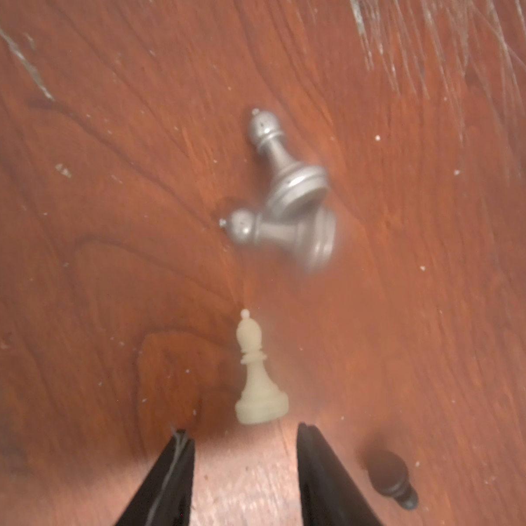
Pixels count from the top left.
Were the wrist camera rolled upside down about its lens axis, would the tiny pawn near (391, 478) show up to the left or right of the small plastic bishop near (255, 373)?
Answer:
Left
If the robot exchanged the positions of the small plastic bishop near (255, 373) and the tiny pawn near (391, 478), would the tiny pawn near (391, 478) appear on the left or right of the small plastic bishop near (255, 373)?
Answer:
Left
